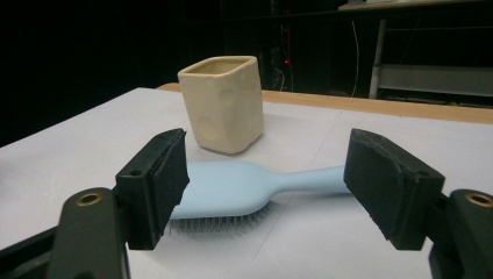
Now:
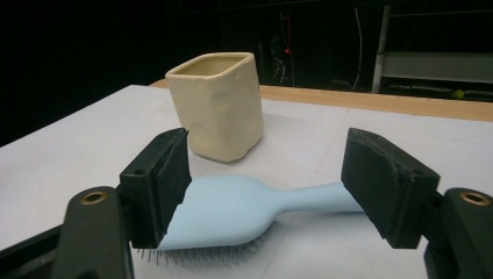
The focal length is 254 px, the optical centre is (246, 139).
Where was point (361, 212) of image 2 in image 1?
[349, 194]
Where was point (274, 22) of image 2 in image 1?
[275, 34]
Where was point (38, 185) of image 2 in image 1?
[55, 173]
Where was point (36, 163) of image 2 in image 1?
[52, 154]
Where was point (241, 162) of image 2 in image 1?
[243, 154]
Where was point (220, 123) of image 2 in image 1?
[226, 117]
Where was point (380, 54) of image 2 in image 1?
[376, 65]
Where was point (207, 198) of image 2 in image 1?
[215, 177]
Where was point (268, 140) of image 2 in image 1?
[267, 136]
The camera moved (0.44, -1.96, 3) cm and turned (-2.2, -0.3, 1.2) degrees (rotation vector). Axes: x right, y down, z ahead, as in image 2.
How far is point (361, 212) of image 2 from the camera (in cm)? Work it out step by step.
Same point in image 1: (349, 194)
Lens distortion: small
Corrected for the turn = (349, 194) rotated by (2.2, 0.3, -1.2) degrees = (351, 182)
Shift in y = 182 − 212 = -30 px
Pixels from centre = 182 − 139 = 43 px
Depth = (focal length × move down − pixels from centre × move ahead) / shift = (254 × (-1.96) − 43 × 3) / (-30) = (-497.84 − 129) / (-30) = -626.84 / (-30) = 20.9 cm
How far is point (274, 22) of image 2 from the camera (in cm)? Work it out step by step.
Same point in image 1: (275, 34)
Lens distortion: small
Corrected for the turn = (275, 34) rotated by (2.2, 0.3, -1.2) degrees = (275, 22)
Shift in x = 275 − 274 = 1 px, too small to triangulate
Depth ≈ 178.2 cm
